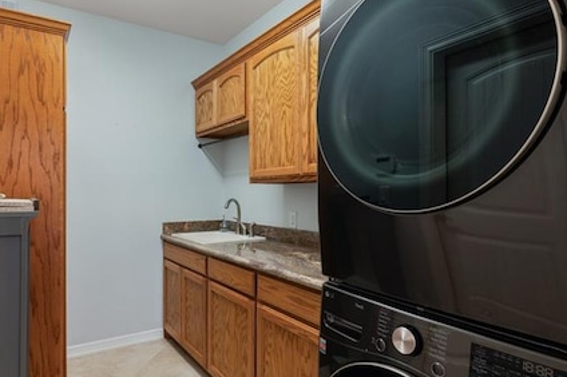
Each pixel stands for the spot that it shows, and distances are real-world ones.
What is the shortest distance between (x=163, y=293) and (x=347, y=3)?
258 centimetres

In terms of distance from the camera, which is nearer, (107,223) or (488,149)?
(488,149)

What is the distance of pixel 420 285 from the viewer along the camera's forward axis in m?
0.78

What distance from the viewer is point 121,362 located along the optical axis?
94.4 inches

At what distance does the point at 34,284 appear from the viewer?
181 centimetres

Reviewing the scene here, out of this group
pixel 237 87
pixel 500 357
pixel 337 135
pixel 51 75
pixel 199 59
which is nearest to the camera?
pixel 500 357

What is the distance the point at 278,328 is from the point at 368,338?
82 cm

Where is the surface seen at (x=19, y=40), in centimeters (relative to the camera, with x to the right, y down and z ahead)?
(-143, -80, 177)

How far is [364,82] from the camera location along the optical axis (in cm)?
91

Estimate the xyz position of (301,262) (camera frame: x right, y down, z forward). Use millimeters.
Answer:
(75, 355, 1751)

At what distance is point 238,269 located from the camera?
1.89 metres

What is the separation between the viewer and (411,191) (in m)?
0.80

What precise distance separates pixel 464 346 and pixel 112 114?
271 cm

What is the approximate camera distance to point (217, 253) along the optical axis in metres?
2.05

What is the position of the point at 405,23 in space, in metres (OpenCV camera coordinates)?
(0.25, -0.35, 0.82)

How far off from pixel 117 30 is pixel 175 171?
1.21 m

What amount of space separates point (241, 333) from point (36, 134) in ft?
5.11

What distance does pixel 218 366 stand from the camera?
2.09 meters

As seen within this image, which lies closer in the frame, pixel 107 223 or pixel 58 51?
pixel 58 51

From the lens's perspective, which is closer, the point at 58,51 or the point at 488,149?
the point at 488,149

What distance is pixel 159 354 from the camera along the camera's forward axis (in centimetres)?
256

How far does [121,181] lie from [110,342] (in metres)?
1.26

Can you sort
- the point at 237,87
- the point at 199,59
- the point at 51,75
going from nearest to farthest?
the point at 51,75 → the point at 237,87 → the point at 199,59
